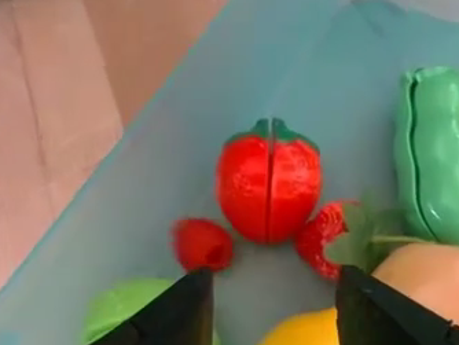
Hey, is the green pod at pixel column 438, row 156 within 0.05 metres of your fingertips right now?
[a] No [b] Yes
Answer:
a
